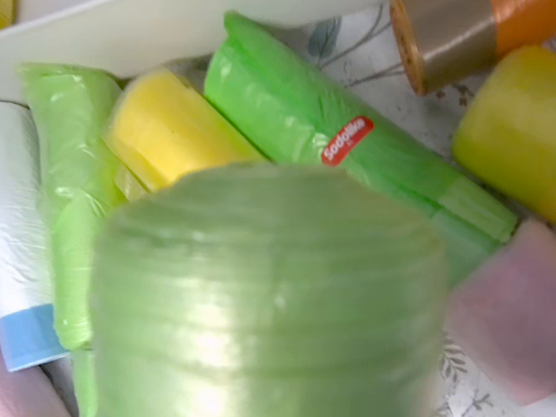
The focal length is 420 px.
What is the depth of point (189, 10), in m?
0.19
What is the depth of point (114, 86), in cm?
23.1
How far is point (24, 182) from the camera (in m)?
0.24
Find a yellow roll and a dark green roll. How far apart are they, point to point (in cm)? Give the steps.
Yellow roll: at (170, 136), depth ≈ 19.6 cm
Dark green roll: at (295, 113), depth ≈ 18.1 cm
Offset in the image plane ≈ 5.7 cm
Depth offset = 19.6 − 18.1 = 1.5 cm
Total distance = √(offset in the image plane² + depth offset²) = √(5.7² + 1.5²) = 5.9 cm
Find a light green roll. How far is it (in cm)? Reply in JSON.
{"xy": [70, 95], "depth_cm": 21.8}
